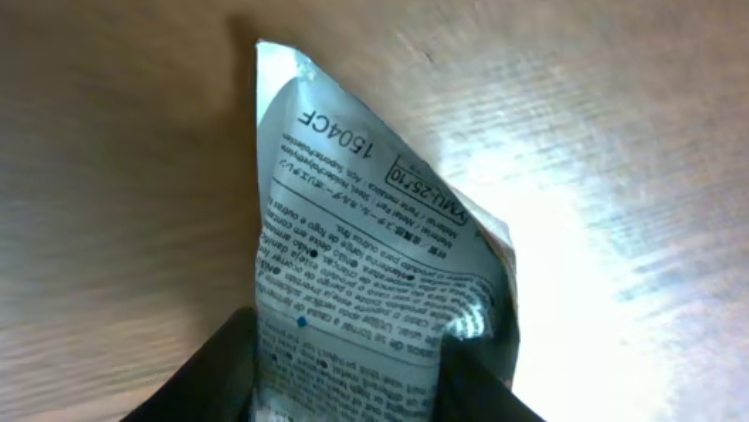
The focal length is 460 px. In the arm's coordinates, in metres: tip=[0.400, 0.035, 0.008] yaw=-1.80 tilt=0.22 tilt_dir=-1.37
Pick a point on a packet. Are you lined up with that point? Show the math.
Packet: at (385, 273)
Spot straight below the gripper: (333, 333)
Offset right in the picture ≈ 0.007 m
Offset up in the picture ≈ 0.020 m
Picture right, in the arm's axes = (cos(yaw), sin(yaw)) = (cos(-1.80), sin(-1.80)) = (-0.227, -0.974)
Picture up, in the arm's axes = (-sin(yaw), cos(yaw)) = (0.974, -0.227)
Move = offset right × picture right + offset up × picture up = 0.007 × (-0.227, -0.974) + 0.020 × (0.974, -0.227) = (0.018, -0.011) m
New position = tip + move = (0.400, 0.035) + (0.018, -0.011) = (0.418, 0.024) m
Length of the move = √(0.018² + (-0.011)²) = 0.021 m
Lined up (within 0.02 m)? 0.021 ≥ 0.02, so no
